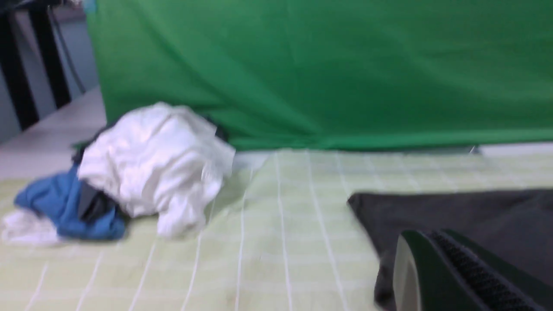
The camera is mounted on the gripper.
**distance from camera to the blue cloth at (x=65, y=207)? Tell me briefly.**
The distance from the camera to the blue cloth at (x=65, y=207) is 43.6 cm.

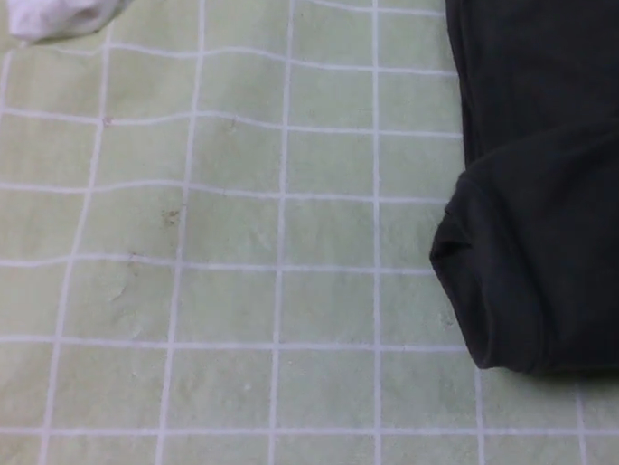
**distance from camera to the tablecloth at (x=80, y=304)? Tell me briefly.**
The distance from the camera to the tablecloth at (x=80, y=304) is 38.1 cm.

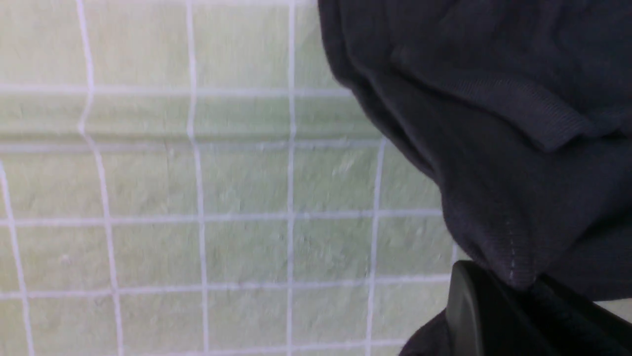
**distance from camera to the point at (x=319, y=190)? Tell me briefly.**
The distance from the camera to the point at (x=319, y=190) is 24.2 cm.

